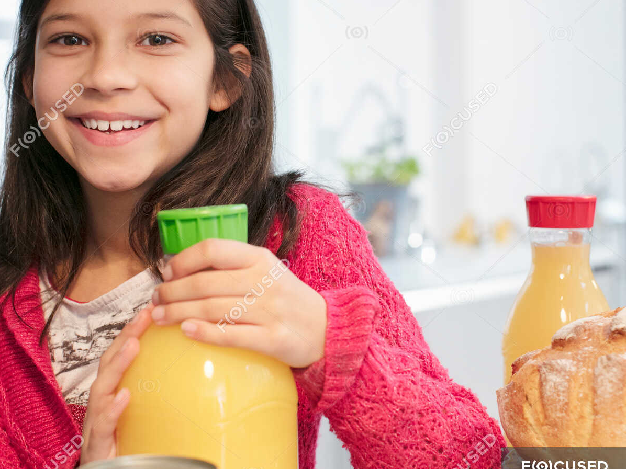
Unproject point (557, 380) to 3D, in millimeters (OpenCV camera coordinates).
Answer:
(153, 91, 517)

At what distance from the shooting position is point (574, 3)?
11.2ft

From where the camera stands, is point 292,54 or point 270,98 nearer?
point 270,98

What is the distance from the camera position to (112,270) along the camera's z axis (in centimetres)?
100

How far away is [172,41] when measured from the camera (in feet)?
2.85

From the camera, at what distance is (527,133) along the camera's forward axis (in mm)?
3400

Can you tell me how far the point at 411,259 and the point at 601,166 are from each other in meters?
1.41

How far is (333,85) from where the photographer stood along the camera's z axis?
9.79ft

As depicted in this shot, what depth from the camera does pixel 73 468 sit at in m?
0.60

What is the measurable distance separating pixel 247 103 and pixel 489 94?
253cm

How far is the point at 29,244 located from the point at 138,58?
32cm

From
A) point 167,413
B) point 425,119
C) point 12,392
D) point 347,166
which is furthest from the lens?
point 425,119

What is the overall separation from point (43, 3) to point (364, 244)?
45 cm

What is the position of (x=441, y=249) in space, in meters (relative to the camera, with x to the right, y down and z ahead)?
(0.46, 0.05, 2.96)

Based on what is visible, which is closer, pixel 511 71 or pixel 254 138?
pixel 254 138

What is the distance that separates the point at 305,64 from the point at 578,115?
1.30m

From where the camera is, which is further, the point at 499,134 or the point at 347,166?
the point at 499,134

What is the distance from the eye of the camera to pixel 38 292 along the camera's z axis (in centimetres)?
97

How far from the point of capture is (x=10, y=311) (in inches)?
36.7

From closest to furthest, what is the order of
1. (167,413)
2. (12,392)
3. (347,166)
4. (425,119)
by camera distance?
(167,413)
(12,392)
(347,166)
(425,119)

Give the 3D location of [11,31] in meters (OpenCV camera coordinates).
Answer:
(-0.77, -0.52, 2.06)

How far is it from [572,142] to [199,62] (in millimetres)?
2869

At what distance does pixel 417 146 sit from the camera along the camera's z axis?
3302 mm
